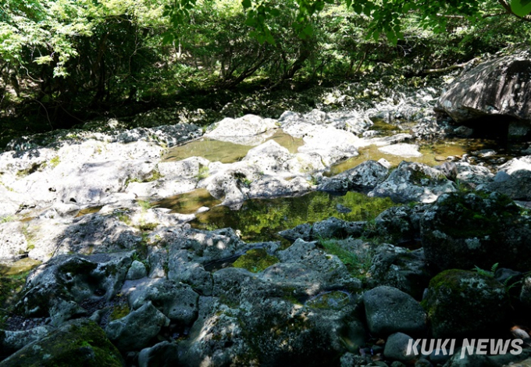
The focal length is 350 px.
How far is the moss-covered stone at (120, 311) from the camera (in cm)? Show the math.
Edge pixels: (109, 316), (130, 309)
Real size: about 25.9 cm
Size in pixels = sqrt((130 - 109)^2 + (316 - 309)^2) = 22 px
Distance = focal length * real size / size in pixels = 350 * 25.9 / 22 = 412.0 cm
